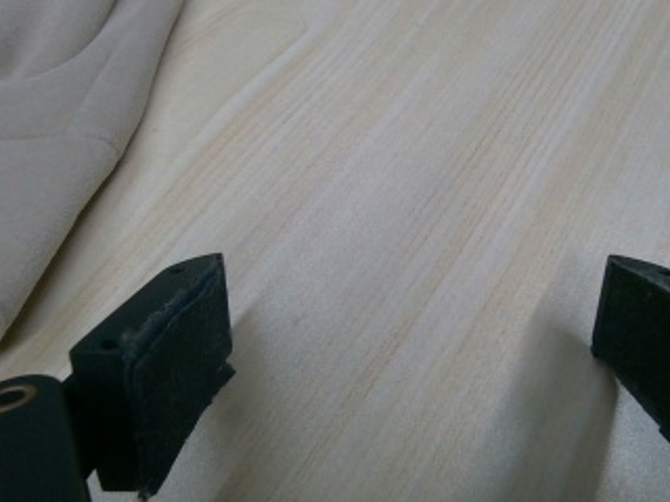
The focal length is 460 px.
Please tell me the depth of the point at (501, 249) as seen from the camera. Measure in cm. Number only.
11.2

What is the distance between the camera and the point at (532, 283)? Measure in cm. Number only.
10.7

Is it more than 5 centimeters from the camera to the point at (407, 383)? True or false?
true

